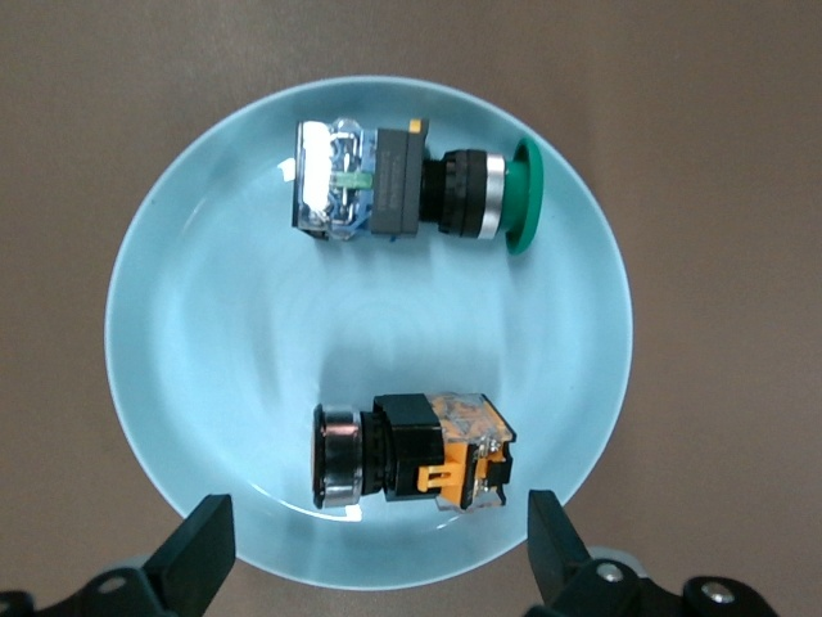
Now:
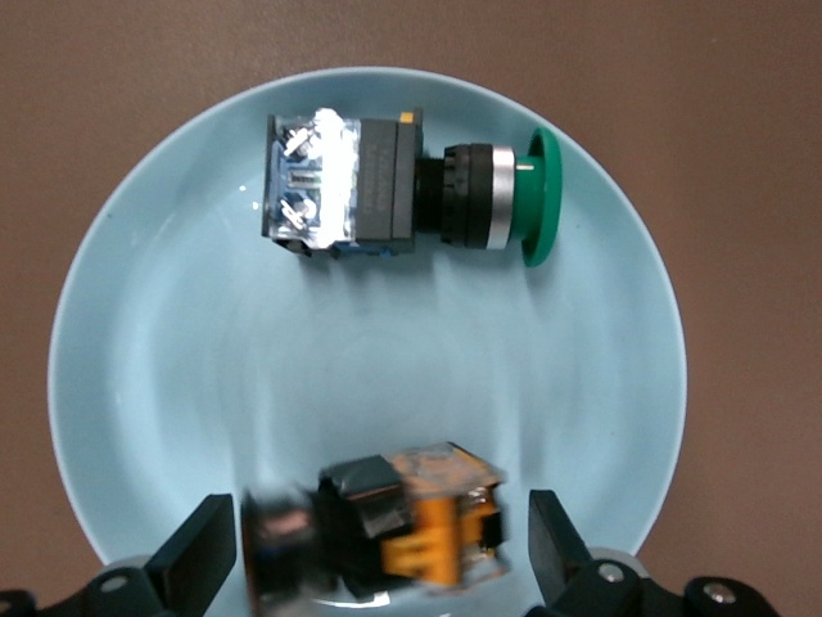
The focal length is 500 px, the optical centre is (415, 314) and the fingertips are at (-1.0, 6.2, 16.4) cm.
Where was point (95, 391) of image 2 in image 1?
[142, 349]
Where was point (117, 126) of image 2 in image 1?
[147, 114]
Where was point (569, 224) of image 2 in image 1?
[546, 216]
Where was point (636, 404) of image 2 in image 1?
[591, 365]
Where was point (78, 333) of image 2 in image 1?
[128, 298]
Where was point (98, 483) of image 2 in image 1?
[148, 424]
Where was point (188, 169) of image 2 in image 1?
[218, 160]
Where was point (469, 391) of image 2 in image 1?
[456, 350]
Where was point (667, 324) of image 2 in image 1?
[620, 303]
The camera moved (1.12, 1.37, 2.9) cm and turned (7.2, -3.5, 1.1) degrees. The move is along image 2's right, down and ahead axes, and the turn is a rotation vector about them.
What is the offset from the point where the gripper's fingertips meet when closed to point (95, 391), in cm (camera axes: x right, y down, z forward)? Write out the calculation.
Match in image 1: (142, 349)
Lens distortion: small
Corrected for the turn = (142, 349) rotated by (-7.2, 3.5, -1.1) degrees = (177, 416)
Shift in x = 177 - 95 = 82 px
Pixels from centre = 177 - 415 = -238 px
Depth = (focal length × move right - pixels from centre × move ahead) / shift = (500 × 1.12 - (-238) × 2.9) / 82 = (560 - (-690.2)) / 82 = 1250.2 / 82 = 15.2 cm
Right of the camera = (x - centre x) × depth / focal length = (95 - 415) × 15.2 / 500 = -9.7 cm
Down from the camera = (y - centre y) × depth / focal length = (391 - 314) × 15.2 / 500 = 2.3 cm
From the fingertips = (right, down, depth) - fingertips = (-9.7, 2.3, 15.2) - (-1.0, 6.2, 16.4) = (-8.7, -3.9, -1.2) cm
Would the fingertips close on that exact spot? no
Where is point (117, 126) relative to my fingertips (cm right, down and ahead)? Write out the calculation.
Match in image 1: (147, 114)
Lens distortion: small
Corrected for the turn = (147, 114) rotated by (-7.2, 3.5, -1.1) degrees = (192, 193)
Shift in x = 192 - 117 = 75 px
Pixels from centre = 192 - 415 = -223 px
Depth = (focal length × move right - pixels from centre × move ahead) / shift = (500 × 1.12 - (-223) × 2.9) / 75 = (560 - (-646.7)) / 75 = 1206.7 / 75 = 16.1 cm
Right of the camera = (x - centre x) × depth / focal length = (117 - 415) × 16.1 / 500 = -9.6 cm
Down from the camera = (y - centre y) × depth / focal length = (126 - 314) × 16.1 / 500 = -6.1 cm
From the fingertips = (right, down, depth) - fingertips = (-9.6, -6.1, 16.1) - (-1.0, 6.2, 16.4) = (-8.6, -12.3, -0.3) cm
Would the fingertips close on that exact spot? no
